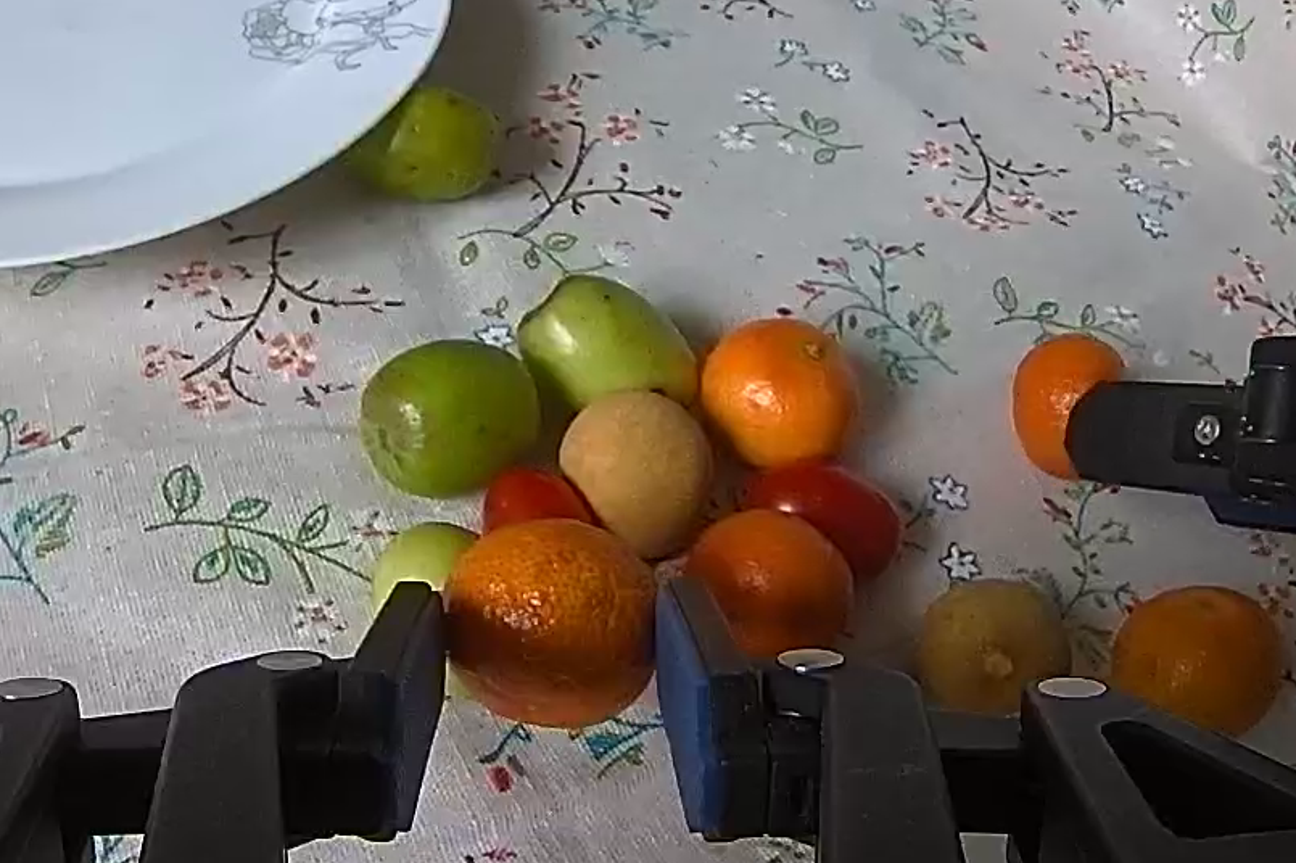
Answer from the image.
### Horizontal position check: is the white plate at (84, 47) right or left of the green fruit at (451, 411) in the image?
left

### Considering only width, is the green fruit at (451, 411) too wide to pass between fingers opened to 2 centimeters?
yes

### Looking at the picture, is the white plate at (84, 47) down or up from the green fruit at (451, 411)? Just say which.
up

